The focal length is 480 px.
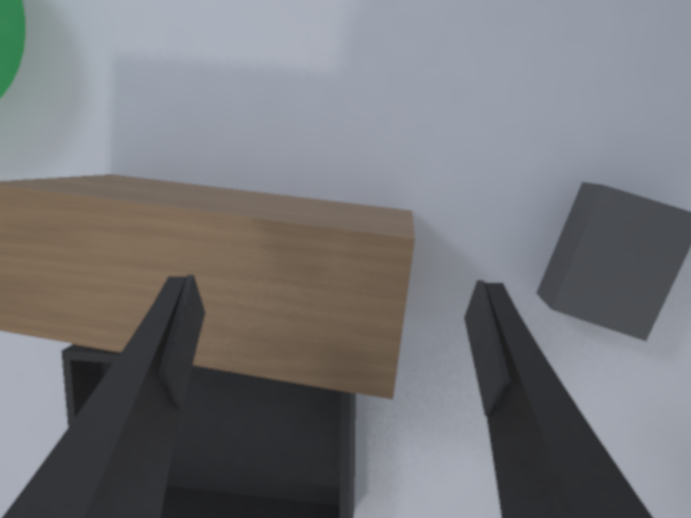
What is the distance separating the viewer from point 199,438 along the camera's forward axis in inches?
10.58

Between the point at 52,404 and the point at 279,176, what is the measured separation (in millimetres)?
192

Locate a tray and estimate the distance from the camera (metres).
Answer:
[249,454], 0.267 metres

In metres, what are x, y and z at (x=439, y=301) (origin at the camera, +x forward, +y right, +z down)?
(0.239, 0.045, 0.021)

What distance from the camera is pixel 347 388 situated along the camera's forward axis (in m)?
0.166

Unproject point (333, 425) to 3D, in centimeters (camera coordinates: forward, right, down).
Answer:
(25.7, -0.7, 8.7)

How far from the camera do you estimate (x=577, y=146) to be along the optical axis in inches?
8.51

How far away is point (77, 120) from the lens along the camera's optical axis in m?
0.242

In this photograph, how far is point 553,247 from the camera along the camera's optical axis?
22.7 cm

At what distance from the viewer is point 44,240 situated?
0.169m

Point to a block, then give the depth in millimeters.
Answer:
(241, 259), 161 millimeters

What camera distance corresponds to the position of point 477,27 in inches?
8.28

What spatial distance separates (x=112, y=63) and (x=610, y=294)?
0.256 m

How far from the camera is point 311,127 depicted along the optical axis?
228 millimetres
